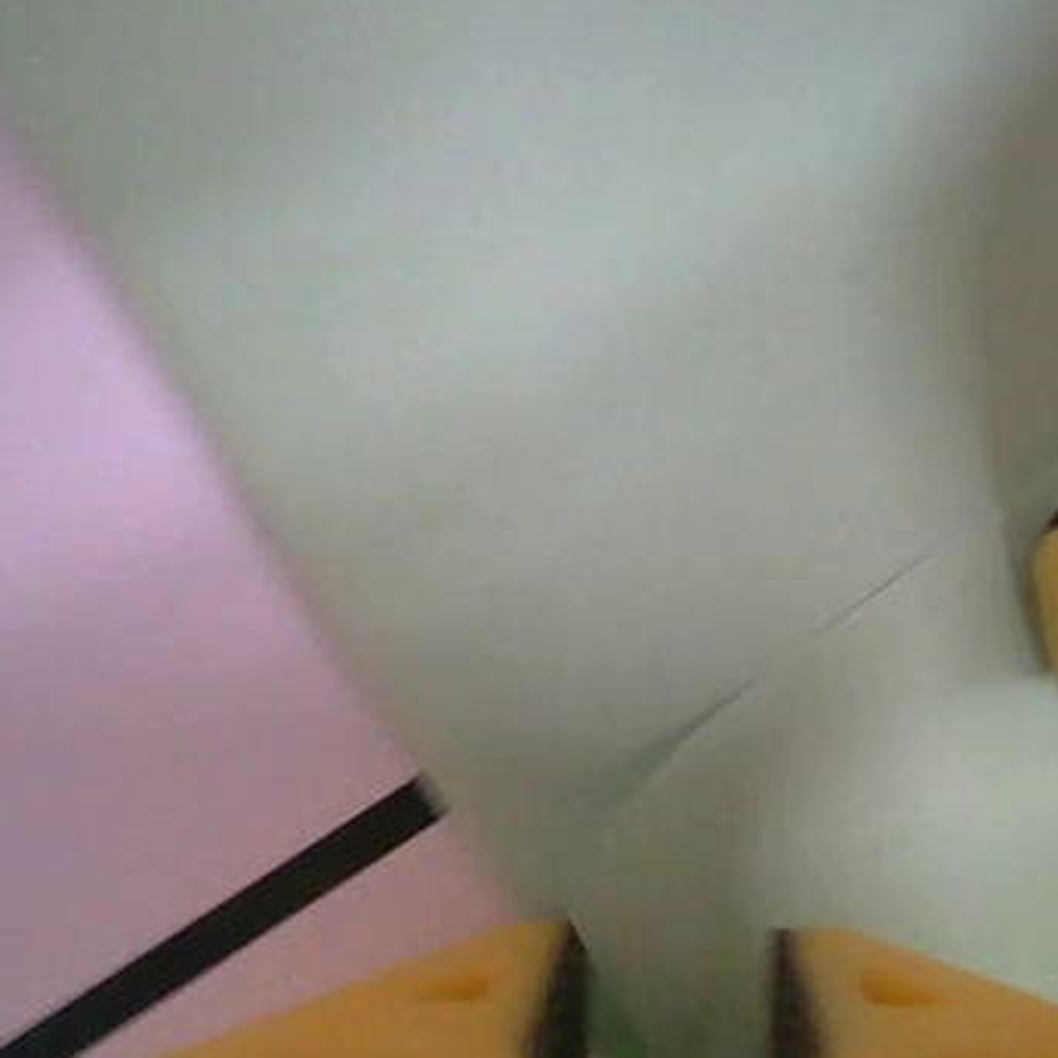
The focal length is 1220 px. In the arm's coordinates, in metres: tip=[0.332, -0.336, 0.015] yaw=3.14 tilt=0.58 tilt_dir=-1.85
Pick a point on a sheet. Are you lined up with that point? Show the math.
Sheet: at (667, 254)
Where the gripper would land: (667, 966)
Error right in the image ≈ 0.000 m
Error up in the image ≈ 0.059 m
Image right, in the arm's axes = (cos(yaw), sin(yaw)) = (cos(3.14), sin(3.14)) = (-1.000, 0.002)
Image up, in the arm's axes = (-sin(yaw), cos(yaw)) = (-0.002, -1.000)
Move = error right × image right + error up × image up = 0.000 × (-1.000, 0.002) + 0.059 × (-0.002, -1.000) = (0.000, -0.059) m
New position = tip + move = (0.332, -0.336) + (0.000, -0.059) = (0.332, -0.395) m
Distance to move = √(0.000² + (-0.059)²) = 0.059 m
Lined up (within 0.02 m)? 0.059 ≥ 0.02, so no
